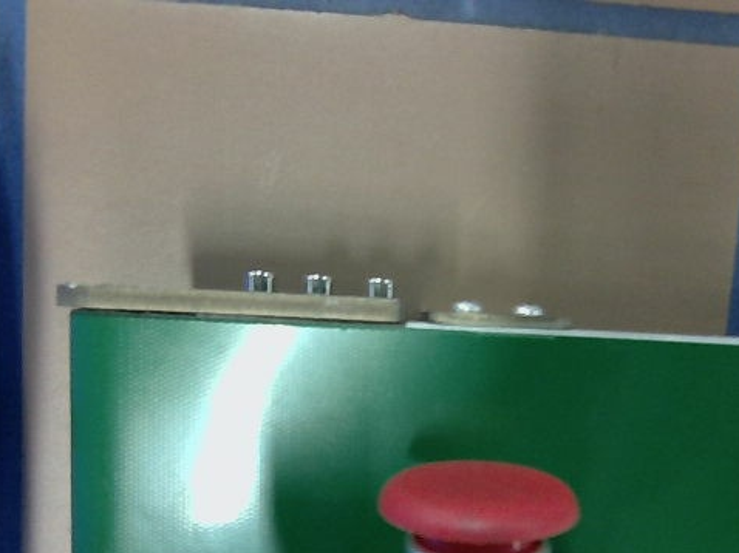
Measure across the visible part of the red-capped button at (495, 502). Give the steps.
Real span ≈ 4.0 cm
Opposite edges: (379, 502), (575, 502)
Span in pixels = 575 − 379 = 196 px
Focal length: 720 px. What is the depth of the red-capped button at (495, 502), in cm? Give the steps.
Distance from the camera = focal length × real span / span in pixels = 720 × 4.0 / 196 = 14.7 cm
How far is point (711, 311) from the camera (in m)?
0.237
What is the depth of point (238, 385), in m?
0.165
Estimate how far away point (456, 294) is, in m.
0.233
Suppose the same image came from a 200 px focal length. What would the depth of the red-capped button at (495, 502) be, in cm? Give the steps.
Distance from the camera = focal length × real span / span in pixels = 200 × 4.0 / 196 = 4.1 cm
